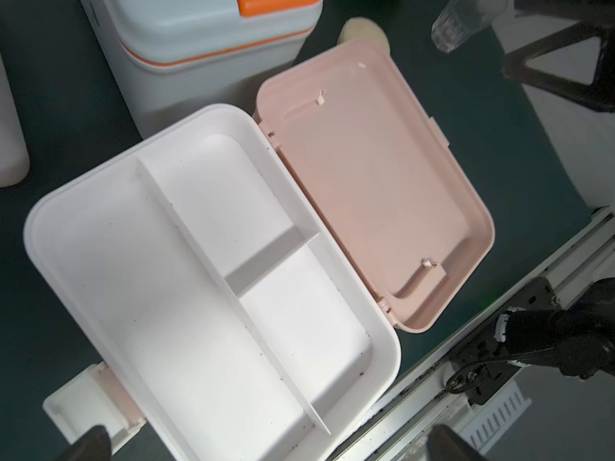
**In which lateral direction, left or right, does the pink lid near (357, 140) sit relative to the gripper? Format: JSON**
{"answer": "right"}

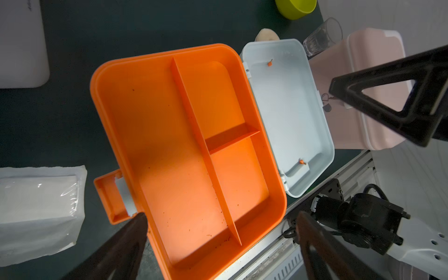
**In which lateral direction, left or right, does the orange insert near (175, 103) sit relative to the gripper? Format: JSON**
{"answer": "left"}

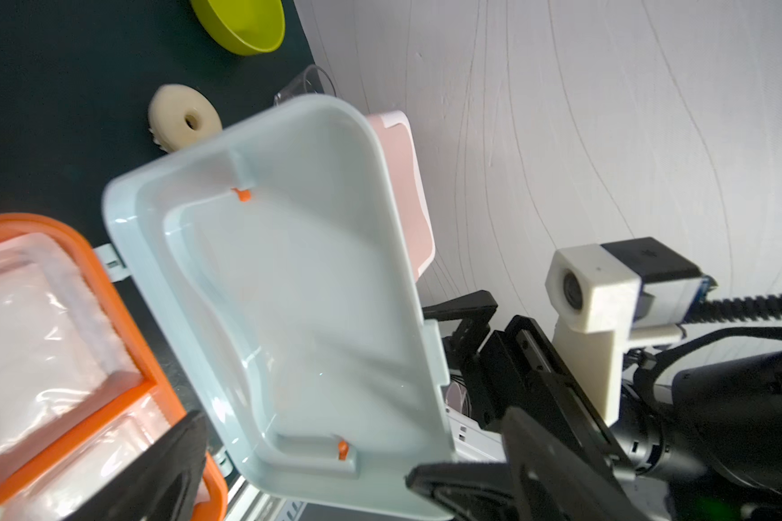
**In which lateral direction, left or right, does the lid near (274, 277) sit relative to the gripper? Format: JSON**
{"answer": "left"}

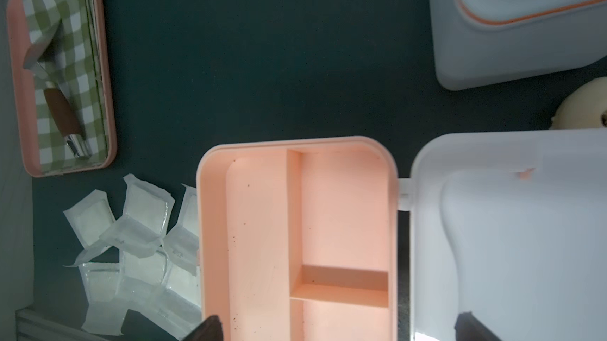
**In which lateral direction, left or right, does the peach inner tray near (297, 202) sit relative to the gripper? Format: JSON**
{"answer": "left"}

